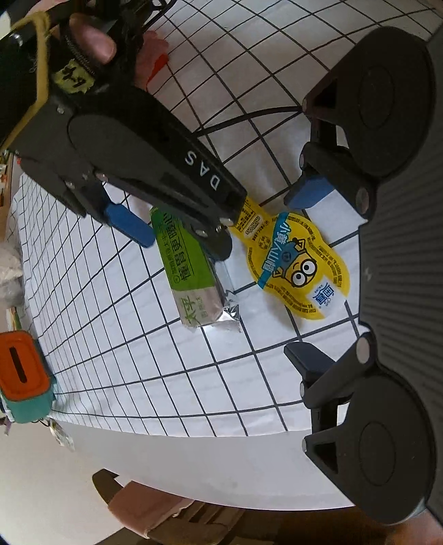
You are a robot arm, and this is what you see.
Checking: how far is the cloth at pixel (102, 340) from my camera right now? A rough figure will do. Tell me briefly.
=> Roughly 30 cm from the viewpoint.
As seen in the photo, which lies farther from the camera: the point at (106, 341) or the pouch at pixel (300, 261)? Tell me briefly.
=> The point at (106, 341) is the farther one.
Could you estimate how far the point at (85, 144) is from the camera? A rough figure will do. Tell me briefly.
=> Estimated at 9 cm.
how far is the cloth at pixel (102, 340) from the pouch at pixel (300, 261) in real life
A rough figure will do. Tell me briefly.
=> I'd say 27 cm.
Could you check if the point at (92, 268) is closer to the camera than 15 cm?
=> no
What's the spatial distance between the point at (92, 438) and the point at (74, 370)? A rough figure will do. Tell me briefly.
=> Close to 16 cm.
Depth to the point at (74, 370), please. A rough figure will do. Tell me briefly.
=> I'd say 37 cm.
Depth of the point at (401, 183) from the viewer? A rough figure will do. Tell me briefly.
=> 4 cm or so.
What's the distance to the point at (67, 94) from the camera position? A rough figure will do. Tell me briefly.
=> It's 6 cm away.
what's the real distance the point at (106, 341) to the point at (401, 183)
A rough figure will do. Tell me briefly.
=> approx 34 cm
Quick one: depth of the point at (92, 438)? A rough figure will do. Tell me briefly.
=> Depth: 39 cm.
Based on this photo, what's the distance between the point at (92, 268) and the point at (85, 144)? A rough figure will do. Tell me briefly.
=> Close to 25 cm.
